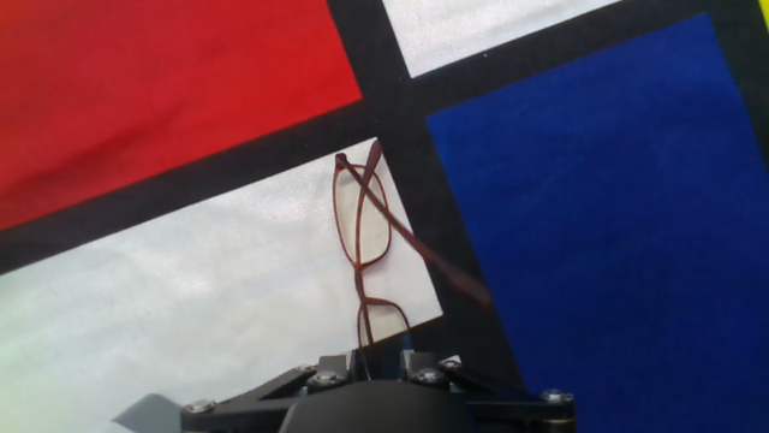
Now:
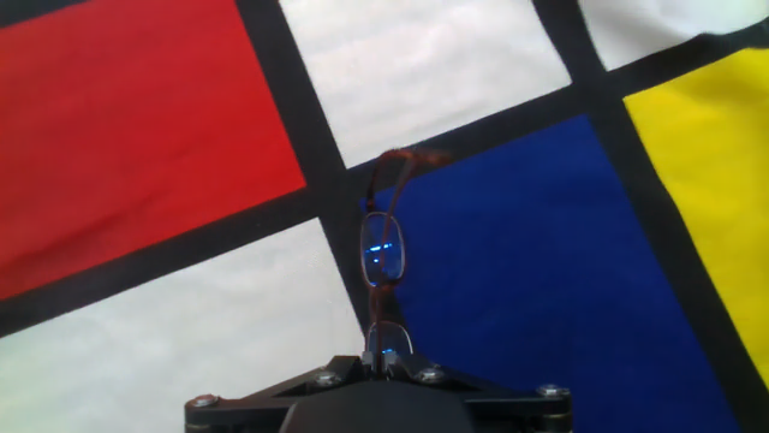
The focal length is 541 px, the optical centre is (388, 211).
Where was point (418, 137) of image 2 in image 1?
[500, 39]
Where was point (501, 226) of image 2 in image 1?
[595, 153]
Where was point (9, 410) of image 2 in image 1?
[29, 351]
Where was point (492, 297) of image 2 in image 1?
[579, 237]
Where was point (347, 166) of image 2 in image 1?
[412, 74]
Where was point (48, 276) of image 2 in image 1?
[62, 199]
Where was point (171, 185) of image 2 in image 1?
[199, 94]
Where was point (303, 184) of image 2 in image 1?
[359, 96]
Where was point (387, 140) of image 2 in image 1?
[461, 41]
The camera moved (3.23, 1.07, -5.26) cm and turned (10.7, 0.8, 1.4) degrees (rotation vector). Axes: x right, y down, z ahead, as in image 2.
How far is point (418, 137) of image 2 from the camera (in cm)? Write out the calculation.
Match in image 1: (500, 39)
Lens distortion: small
Without the rotation = (500, 39) rotated by (-10.7, -0.8, -1.4) degrees = (485, 143)
Parallax in x = 485 - 418 = 67 px
Pixels from centre = 485 - 388 = 97 px
Depth = (focal length * move right - pixels from centre * move ahead) / parallax = (541 * 3.23 - 97 * (-5.26)) / 67 = (1747.43 - (-510.22)) / 67 = 2257.65 / 67 = 33.7 cm
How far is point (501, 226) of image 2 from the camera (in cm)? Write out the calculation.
Match in image 1: (595, 153)
Lens distortion: small
Without the rotation = (595, 153) rotated by (-10.7, -0.8, -1.4) degrees = (585, 249)
Parallax in x = 585 - 501 = 84 px
Pixels from centre = 585 - 388 = 197 px
Depth = (focal length * move right - pixels from centre * move ahead) / parallax = (541 * 3.23 - 197 * (-5.26)) / 84 = (1747.43 - (-1036.22)) / 84 = 2783.65 / 84 = 33.1 cm
